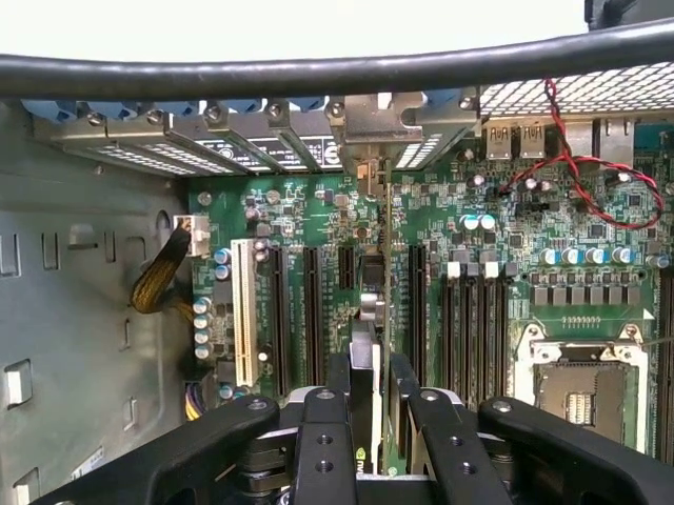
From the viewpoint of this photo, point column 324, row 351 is 10 in away.
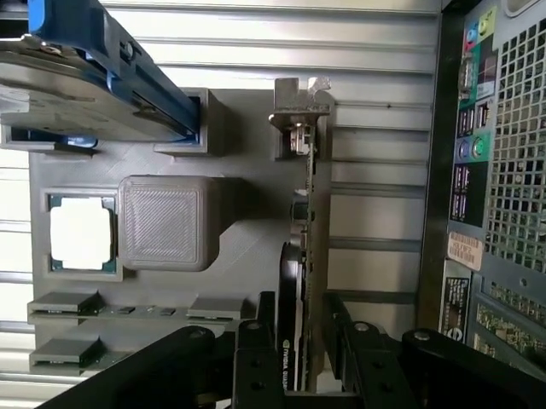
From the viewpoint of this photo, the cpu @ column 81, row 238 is 9 in away.
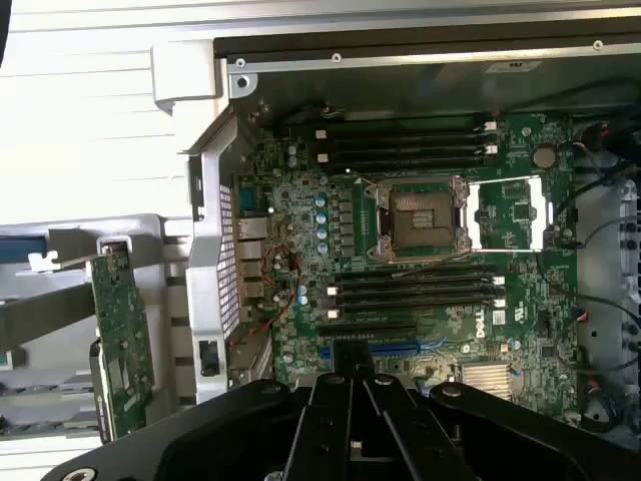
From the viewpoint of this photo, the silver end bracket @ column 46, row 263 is 13 in away.
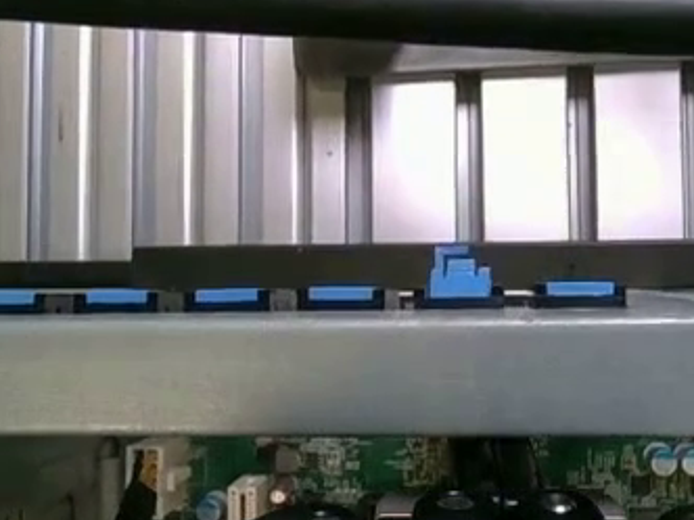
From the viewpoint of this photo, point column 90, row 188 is 12 in away.
